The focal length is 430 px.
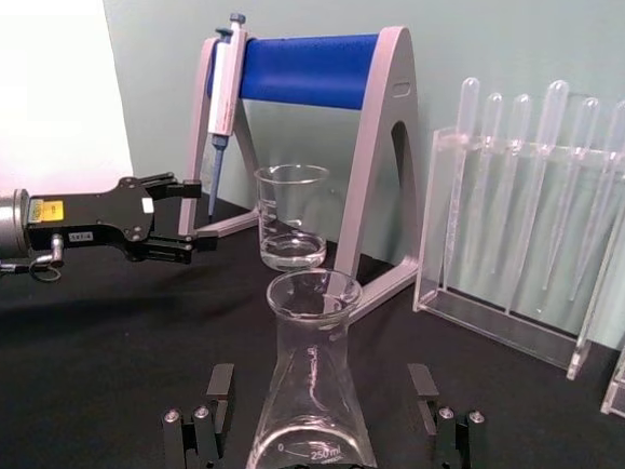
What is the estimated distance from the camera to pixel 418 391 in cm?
14.8

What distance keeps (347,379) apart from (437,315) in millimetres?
257

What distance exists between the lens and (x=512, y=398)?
0.333 m

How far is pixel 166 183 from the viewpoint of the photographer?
0.403 m

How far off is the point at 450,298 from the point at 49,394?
38.6cm

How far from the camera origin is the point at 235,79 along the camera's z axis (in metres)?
0.492

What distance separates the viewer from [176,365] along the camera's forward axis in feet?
1.194

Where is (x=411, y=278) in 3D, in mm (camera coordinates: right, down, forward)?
(115, 51, 495)

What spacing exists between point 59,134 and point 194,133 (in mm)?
583

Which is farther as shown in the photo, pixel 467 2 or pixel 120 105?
pixel 120 105

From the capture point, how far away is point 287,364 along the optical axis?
198 millimetres

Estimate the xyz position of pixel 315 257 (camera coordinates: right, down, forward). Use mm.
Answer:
(4, 29, 538)

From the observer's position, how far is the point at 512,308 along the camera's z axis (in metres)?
0.453

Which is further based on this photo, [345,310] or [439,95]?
[439,95]

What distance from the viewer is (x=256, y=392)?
335mm

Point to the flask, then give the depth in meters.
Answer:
(311, 398), 0.200 meters

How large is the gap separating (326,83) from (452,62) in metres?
0.129

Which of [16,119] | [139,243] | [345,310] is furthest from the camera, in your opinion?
[16,119]
